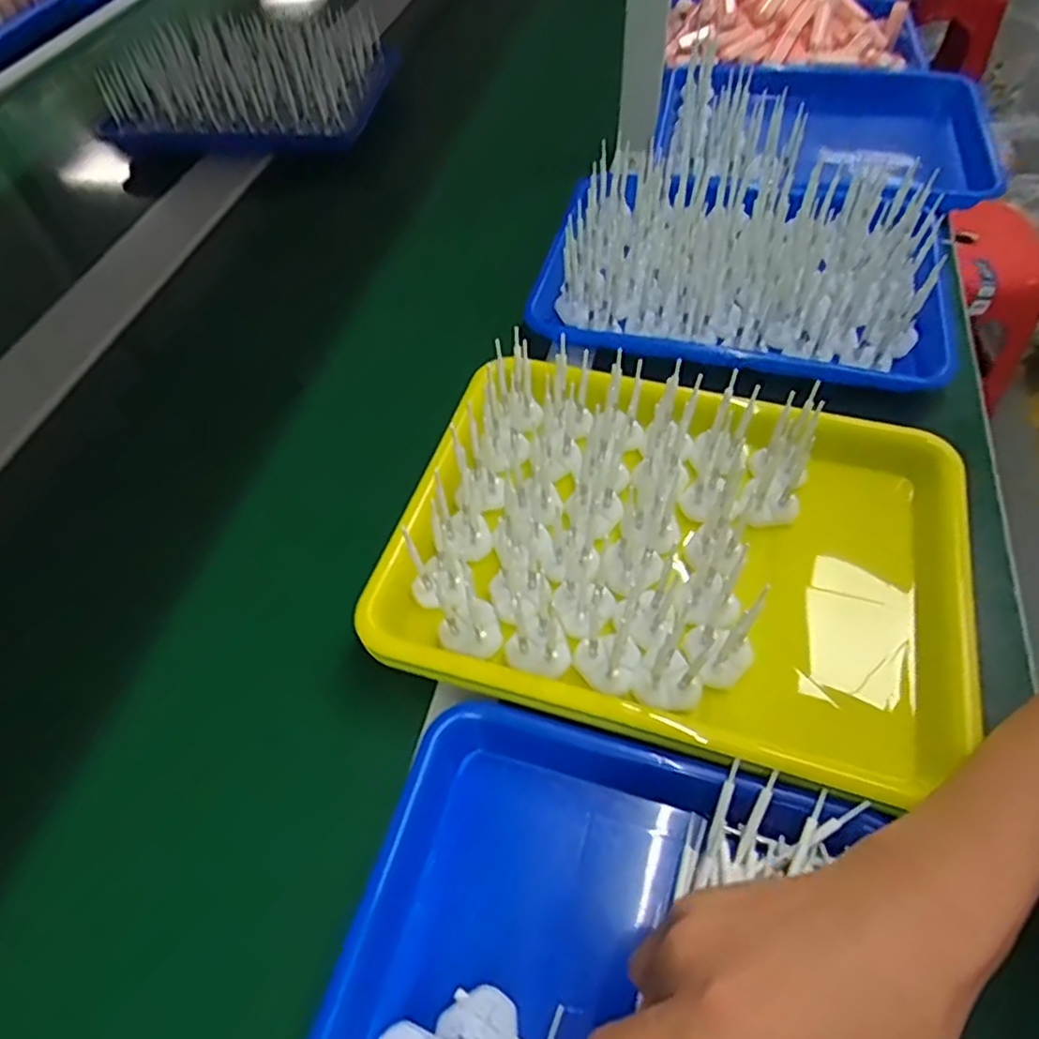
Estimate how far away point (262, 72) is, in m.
0.80
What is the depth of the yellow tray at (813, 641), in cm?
41.5
